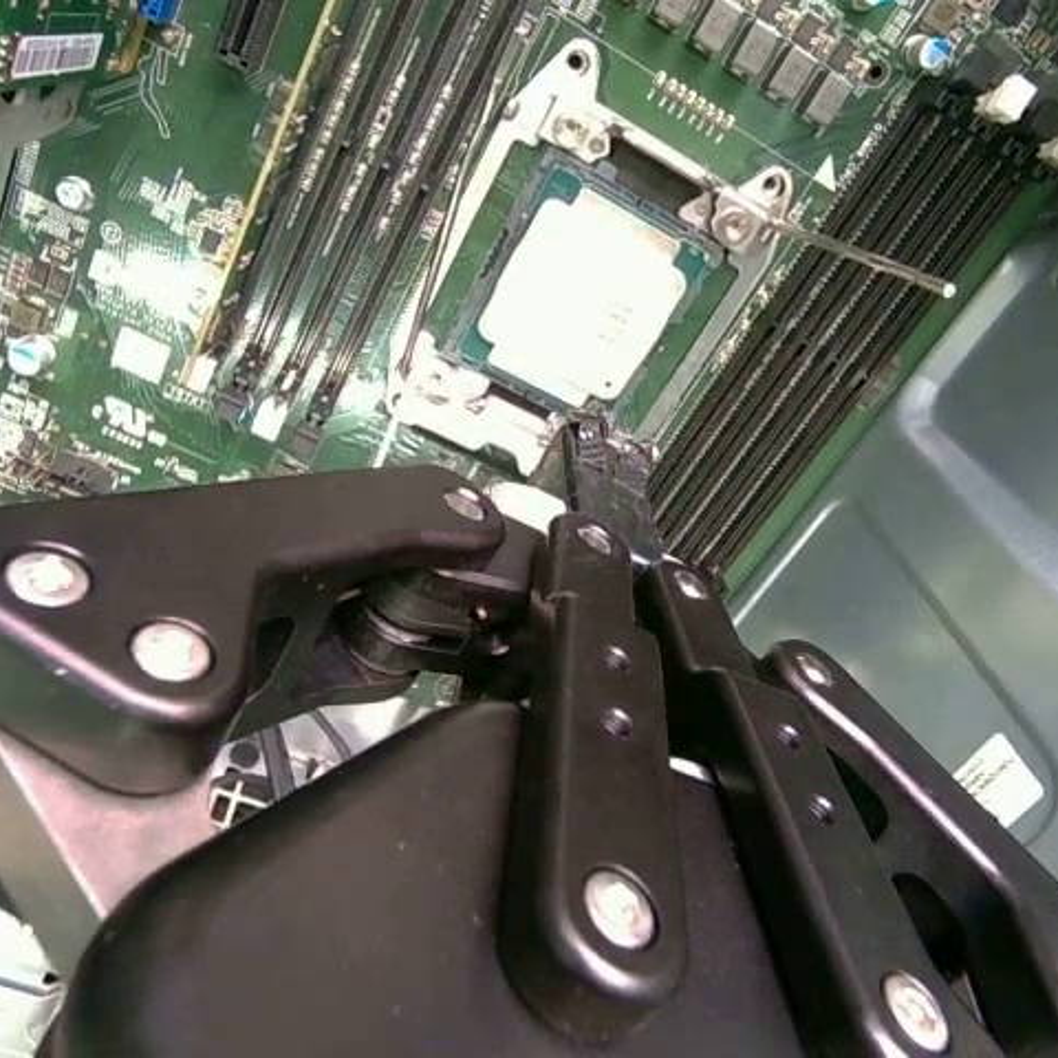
1. How broad is the cpu at pixel [585, 300]?
43 millimetres
2. Tell me the distance between the camera and the cpu at pixel [585, 300].
218 millimetres
